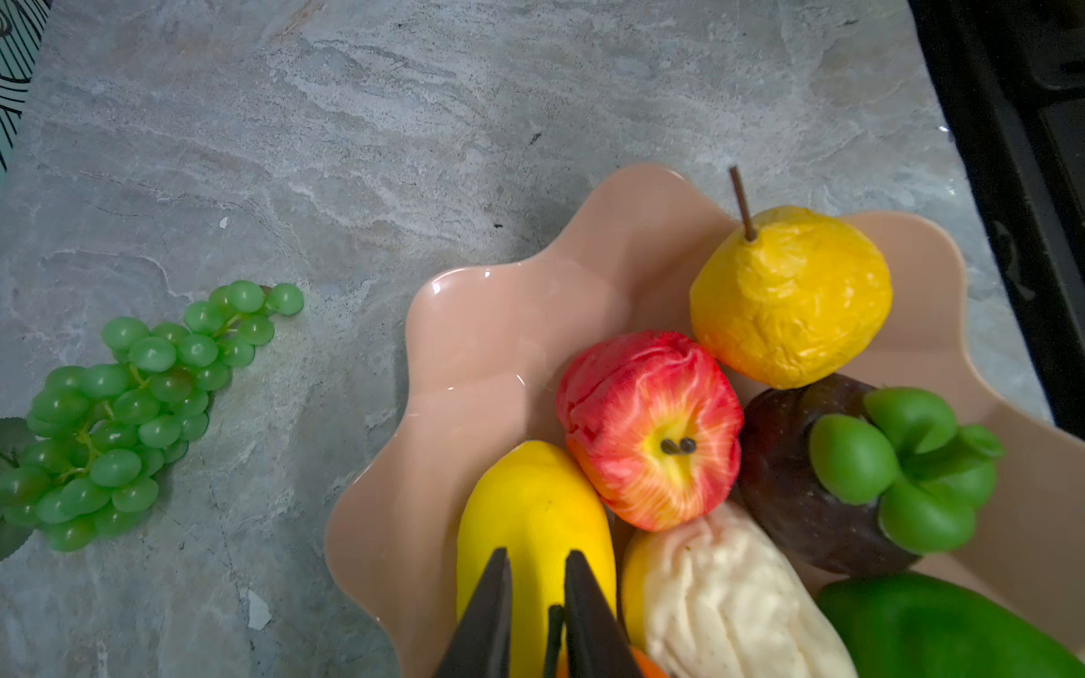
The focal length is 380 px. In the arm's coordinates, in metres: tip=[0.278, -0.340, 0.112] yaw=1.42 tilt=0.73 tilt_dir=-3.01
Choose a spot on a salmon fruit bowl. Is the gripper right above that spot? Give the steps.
Salmon fruit bowl: at (487, 363)
Going straight down, the gripper lands at: (557, 534)
Gap right in the picture ≈ -0.038 m
Gap up in the picture ≈ 0.063 m
Picture right, in the arm's axes = (cos(yaw), sin(yaw)) = (cos(1.42), sin(1.42)) = (0.150, 0.989)
Picture up, in the arm's axes = (-sin(yaw), cos(yaw)) = (-0.989, 0.150)
Move = gap right × picture right + gap up × picture up = -0.038 × (0.150, 0.989) + 0.063 × (-0.989, 0.150) = (-0.068, -0.028) m
New position = tip + move = (0.278, -0.340) + (-0.068, -0.028) = (0.210, -0.368) m
Distance to move = √((-0.068)² + (-0.028)²) = 0.074 m
Lined up (within 0.02 m)? 0.074 ≥ 0.02, so no
